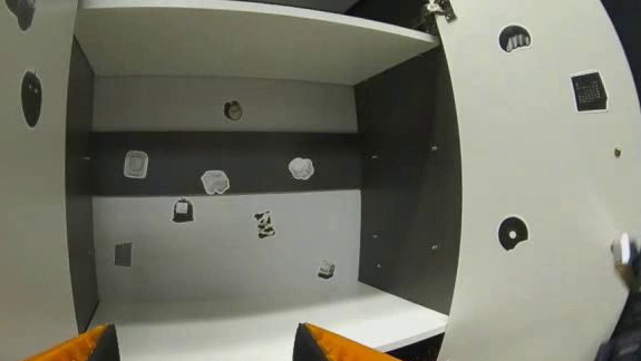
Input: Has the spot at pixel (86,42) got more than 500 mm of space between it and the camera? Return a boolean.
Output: False
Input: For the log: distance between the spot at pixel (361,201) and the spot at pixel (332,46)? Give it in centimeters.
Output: 33.6 cm.
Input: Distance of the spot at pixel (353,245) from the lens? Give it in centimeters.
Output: 69.0 cm.
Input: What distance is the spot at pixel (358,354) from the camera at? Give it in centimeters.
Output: 12.4 cm.
